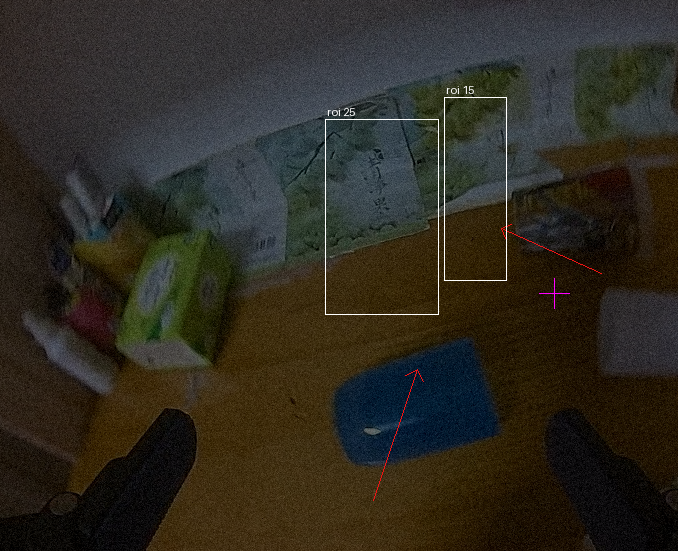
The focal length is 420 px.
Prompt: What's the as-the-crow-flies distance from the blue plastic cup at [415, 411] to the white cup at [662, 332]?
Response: 16.6 centimeters

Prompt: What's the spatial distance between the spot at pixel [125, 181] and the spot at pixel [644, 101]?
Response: 64.8 centimeters

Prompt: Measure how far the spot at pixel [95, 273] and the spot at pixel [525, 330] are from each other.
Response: 44.0 centimeters

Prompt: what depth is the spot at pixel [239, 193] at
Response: 48.7 centimeters

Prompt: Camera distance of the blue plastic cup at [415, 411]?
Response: 23.9 centimeters

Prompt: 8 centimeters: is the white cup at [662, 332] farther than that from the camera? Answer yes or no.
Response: yes

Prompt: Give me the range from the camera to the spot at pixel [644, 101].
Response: 38.2 centimeters

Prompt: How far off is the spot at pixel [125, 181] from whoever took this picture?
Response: 45.7 centimeters

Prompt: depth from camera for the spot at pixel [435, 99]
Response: 40.5 centimeters

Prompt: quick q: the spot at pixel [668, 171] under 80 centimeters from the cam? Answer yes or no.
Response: yes

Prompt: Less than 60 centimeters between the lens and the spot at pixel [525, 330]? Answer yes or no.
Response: yes

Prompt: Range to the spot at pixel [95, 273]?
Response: 41.7 centimeters

